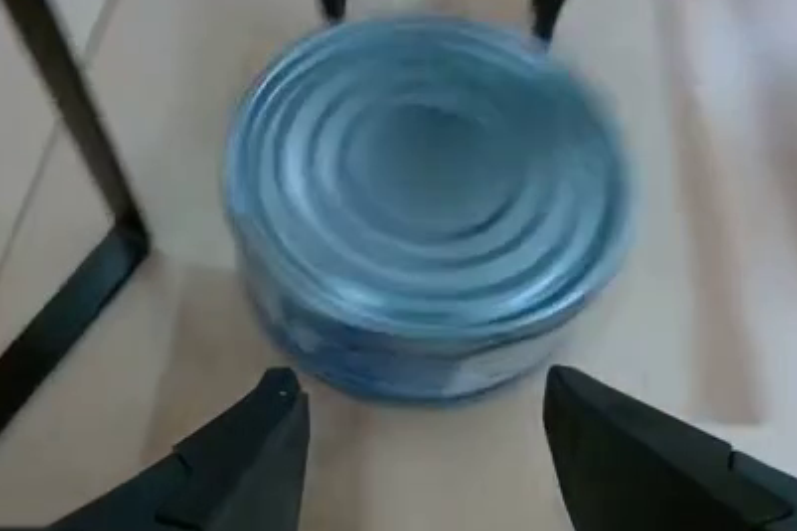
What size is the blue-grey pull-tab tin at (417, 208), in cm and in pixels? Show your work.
Actual span ≈ 7.6 cm
Edges: (227, 208), (627, 208)
Apparent span = 627 - 227 = 400 px
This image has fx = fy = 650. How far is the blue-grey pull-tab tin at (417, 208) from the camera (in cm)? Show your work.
Distance from the camera = focal length · actual span / apparent span = 650 · 7.6 / 400 = 12.3 cm
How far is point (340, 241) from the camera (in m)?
0.117
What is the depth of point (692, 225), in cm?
16.4
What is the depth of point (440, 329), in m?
0.109
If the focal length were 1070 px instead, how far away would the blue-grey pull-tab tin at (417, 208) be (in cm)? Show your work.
Distance from the camera = focal length · actual span / apparent span = 1070 · 7.6 / 400 = 20.3 cm
